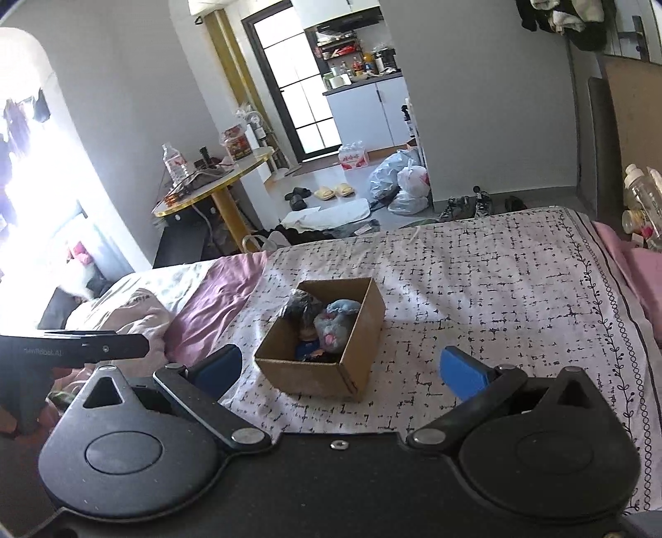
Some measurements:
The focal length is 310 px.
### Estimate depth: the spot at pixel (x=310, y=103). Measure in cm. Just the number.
307.2

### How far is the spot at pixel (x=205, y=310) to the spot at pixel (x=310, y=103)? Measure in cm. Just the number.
299.4

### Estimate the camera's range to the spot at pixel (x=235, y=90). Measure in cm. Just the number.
295.1

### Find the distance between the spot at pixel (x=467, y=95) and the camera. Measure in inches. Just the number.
50.5

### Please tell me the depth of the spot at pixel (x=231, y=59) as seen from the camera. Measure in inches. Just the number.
106.8

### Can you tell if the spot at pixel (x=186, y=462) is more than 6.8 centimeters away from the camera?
No

